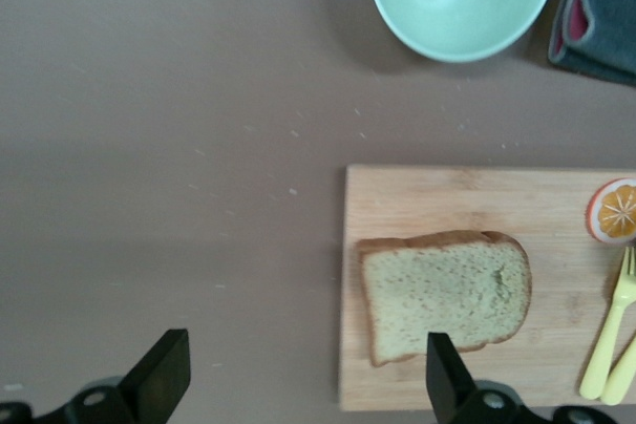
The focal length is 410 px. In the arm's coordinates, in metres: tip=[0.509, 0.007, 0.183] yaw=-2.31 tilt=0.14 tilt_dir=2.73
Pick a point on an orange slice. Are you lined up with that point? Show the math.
Orange slice: pixel (621, 208)
Going straight down, the gripper lands at: (313, 210)
Error right in the picture ≈ 0.260 m
Error up in the picture ≈ 0.000 m
Picture right, in the arm's axes = (cos(yaw), sin(yaw)) = (cos(-2.31), sin(-2.31)) = (-0.674, -0.739)
Picture up, in the arm's axes = (-sin(yaw), cos(yaw)) = (0.739, -0.674)
Move = error right · picture right + error up · picture up = 0.260 · (-0.674, -0.739) + 0.000 · (0.739, -0.674) = (-0.175, -0.192) m
Target = tip + move = (0.509, 0.007) + (-0.175, -0.192) = (0.334, -0.185) m
Distance to move = √((-0.175)² + (-0.192)²) = 0.260 m
Lined up (within 0.02 m)? 0.260 ≥ 0.02, so no
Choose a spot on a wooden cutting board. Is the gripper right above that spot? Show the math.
Wooden cutting board: pixel (532, 205)
Going straight down, the gripper lands at: (313, 210)
Error right in the picture ≈ 0.184 m
Error up in the picture ≈ 0.004 m
Picture right, in the arm's axes = (cos(yaw), sin(yaw)) = (cos(-2.31), sin(-2.31)) = (-0.674, -0.739)
Picture up, in the arm's axes = (-sin(yaw), cos(yaw)) = (0.739, -0.674)
Move = error right · picture right + error up · picture up = 0.184 · (-0.674, -0.739) + 0.004 · (0.739, -0.674) = (-0.121, -0.139) m
Target = tip + move = (0.509, 0.007) + (-0.121, -0.139) = (0.388, -0.132) m
Distance to move = √((-0.121)² + (-0.139)²) = 0.184 m
Lined up (within 0.02 m)? 0.184 ≥ 0.02, so no
